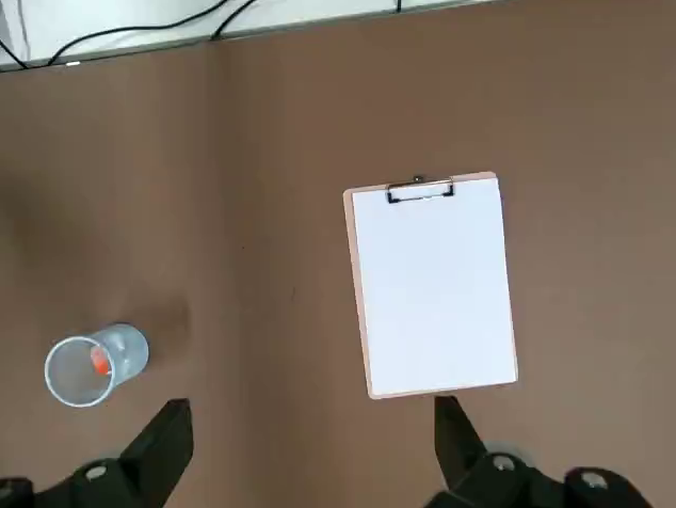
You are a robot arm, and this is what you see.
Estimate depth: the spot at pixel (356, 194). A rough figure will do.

I'd estimate 24 in.

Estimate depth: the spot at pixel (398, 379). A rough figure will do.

I'd estimate 24 in.

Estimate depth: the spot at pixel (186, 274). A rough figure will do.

I'd estimate 24 in.

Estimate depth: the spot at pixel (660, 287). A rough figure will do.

I'd estimate 23 in.

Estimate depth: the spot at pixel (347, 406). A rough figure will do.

I'd estimate 24 in.

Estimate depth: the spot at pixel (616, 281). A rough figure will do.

I'd estimate 24 in.

